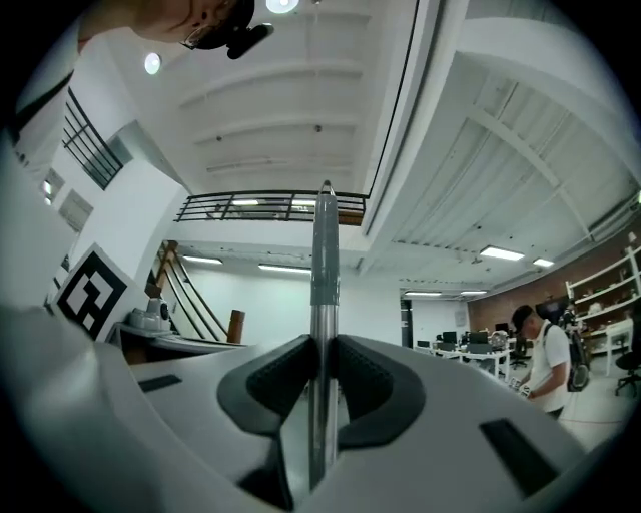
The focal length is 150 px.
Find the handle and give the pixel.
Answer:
(324, 249)

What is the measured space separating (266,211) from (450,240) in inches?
134.57

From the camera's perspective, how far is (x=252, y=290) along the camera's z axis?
3.434 m

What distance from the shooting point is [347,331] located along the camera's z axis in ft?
9.927

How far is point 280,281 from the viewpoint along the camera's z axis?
11.504 feet

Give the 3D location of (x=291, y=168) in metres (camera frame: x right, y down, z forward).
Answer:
(-1.161, -3.315, 4.961)

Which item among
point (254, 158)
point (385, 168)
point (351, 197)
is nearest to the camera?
point (385, 168)

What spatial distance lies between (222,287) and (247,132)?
4.751m

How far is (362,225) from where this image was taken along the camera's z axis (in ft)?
7.745

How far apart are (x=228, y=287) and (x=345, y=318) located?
2.956 m

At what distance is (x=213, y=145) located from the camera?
392.7 cm

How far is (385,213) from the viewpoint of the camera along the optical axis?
1.572 m

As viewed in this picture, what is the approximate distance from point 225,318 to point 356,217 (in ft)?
12.185

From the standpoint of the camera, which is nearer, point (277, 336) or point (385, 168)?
point (385, 168)

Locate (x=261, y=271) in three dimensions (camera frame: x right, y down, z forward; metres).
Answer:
(-1.542, 0.277, 3.606)

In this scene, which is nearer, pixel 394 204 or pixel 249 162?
pixel 394 204

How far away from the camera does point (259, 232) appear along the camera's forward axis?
2.477 m

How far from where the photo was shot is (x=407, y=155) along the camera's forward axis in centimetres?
100.5
